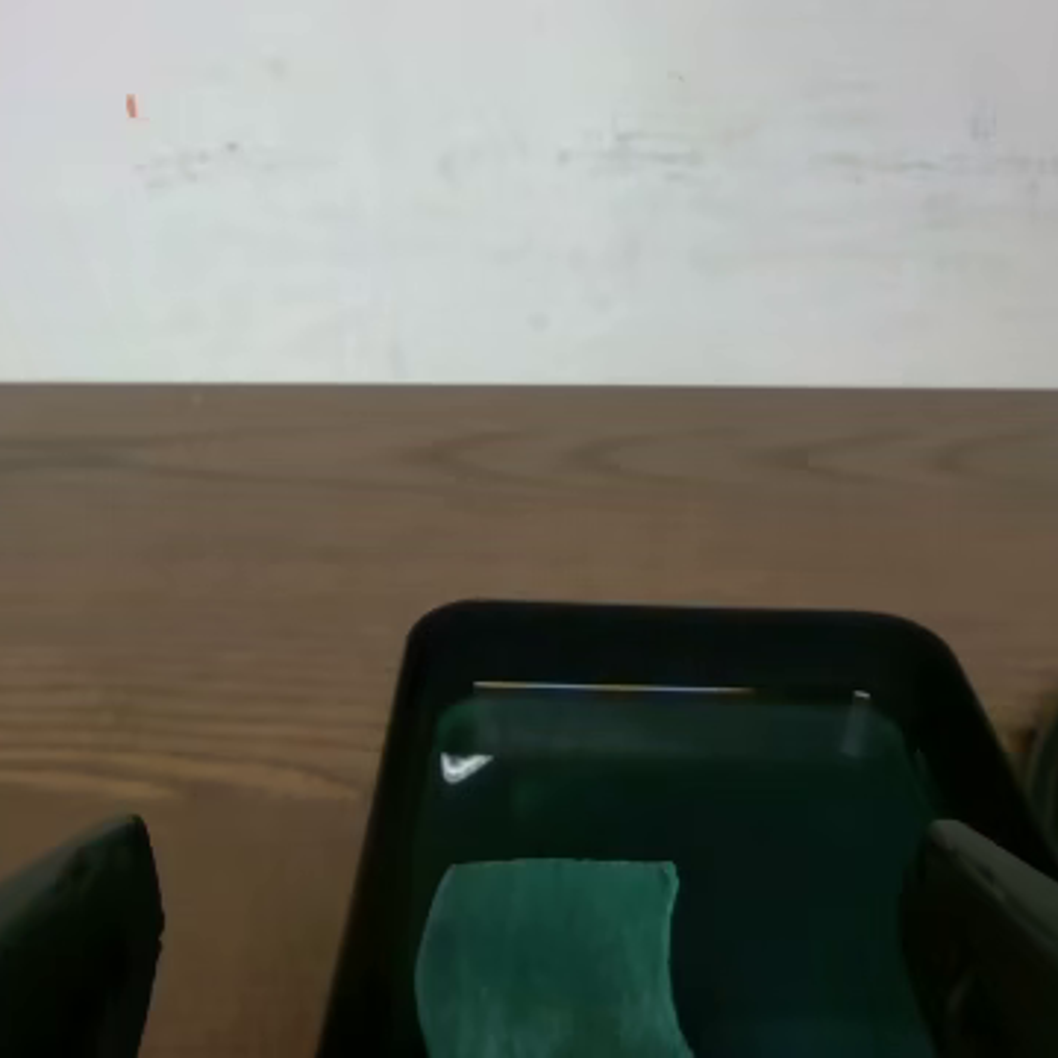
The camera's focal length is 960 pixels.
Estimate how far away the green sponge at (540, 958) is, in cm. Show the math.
Actual size ≈ 6.3 cm
Opposite edges: (418, 958), (668, 958)
Apparent size = 668 - 418 = 250 px
Depth = focal length × actual size / apparent size = 960 × 6.3 / 250 = 24.2 cm
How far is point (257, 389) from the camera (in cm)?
60.5
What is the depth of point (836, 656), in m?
0.349
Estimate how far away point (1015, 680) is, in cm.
37.6
